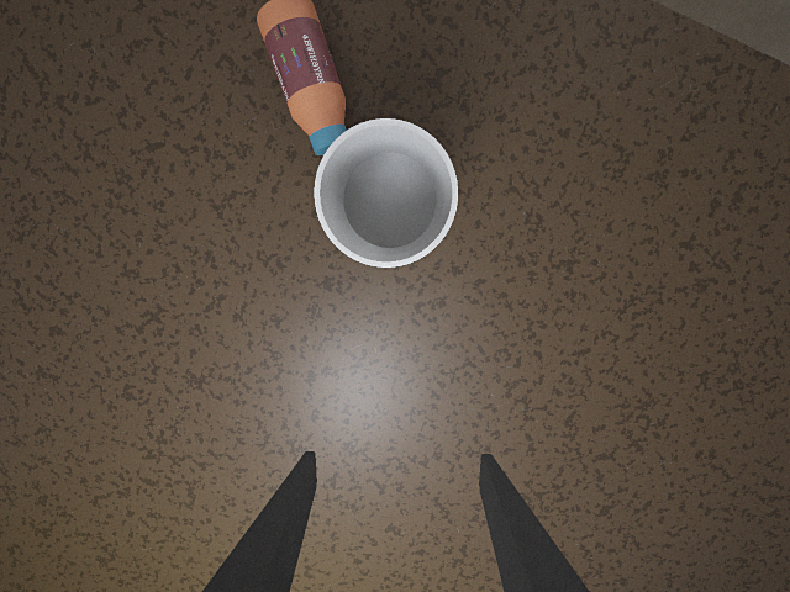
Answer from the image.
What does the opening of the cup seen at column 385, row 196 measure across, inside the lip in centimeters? 8.6
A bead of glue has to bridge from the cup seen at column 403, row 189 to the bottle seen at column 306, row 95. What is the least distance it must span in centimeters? 0.9
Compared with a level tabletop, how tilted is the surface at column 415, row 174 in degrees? 0
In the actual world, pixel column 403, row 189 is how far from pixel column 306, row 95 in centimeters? 10.3
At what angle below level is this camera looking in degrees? 78
